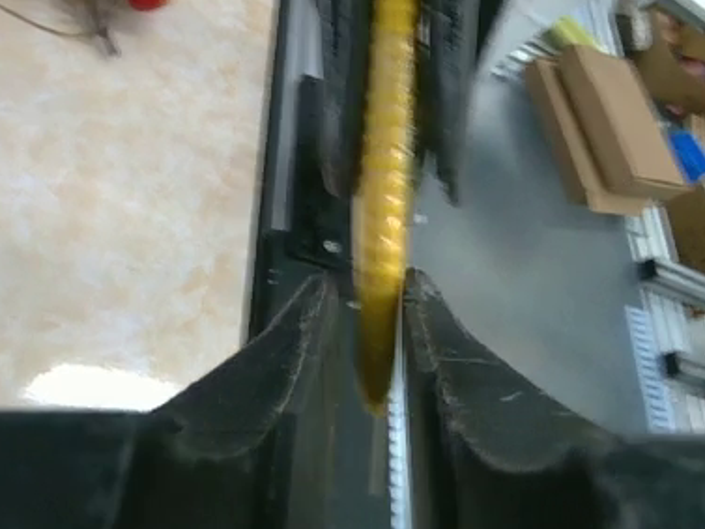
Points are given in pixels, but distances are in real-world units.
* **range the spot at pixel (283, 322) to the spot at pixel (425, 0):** 6.0 cm.
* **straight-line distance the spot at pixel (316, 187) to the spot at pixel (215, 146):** 9.5 cm.
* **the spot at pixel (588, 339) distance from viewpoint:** 79.7 cm.
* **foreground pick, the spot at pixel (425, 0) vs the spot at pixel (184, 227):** The spot at pixel (425, 0).
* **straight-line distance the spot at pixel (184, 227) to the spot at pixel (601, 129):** 55.0 cm.
